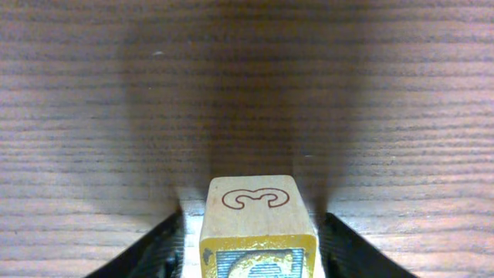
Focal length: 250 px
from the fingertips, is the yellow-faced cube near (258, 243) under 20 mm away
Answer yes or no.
no
